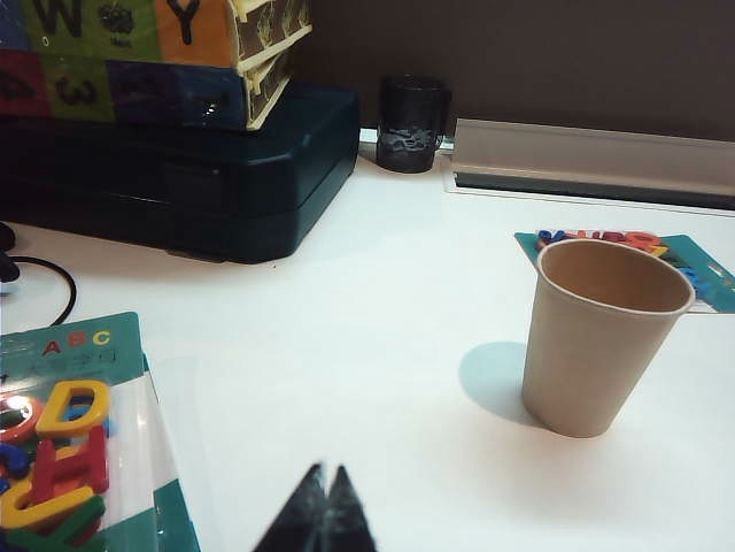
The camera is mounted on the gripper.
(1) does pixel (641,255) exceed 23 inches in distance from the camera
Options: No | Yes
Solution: No
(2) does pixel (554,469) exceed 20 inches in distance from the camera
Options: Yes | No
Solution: No
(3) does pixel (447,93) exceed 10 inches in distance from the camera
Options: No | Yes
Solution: Yes
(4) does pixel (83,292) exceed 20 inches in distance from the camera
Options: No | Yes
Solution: No
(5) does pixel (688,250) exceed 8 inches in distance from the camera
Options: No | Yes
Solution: Yes
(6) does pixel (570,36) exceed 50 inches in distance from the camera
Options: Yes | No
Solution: No
